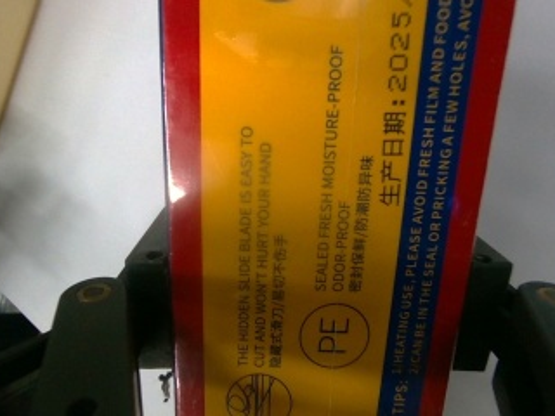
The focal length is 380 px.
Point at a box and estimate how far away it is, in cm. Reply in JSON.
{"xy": [332, 94], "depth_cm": 6.1}
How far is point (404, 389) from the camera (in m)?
0.075
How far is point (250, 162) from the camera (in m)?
0.065
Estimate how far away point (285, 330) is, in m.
0.072
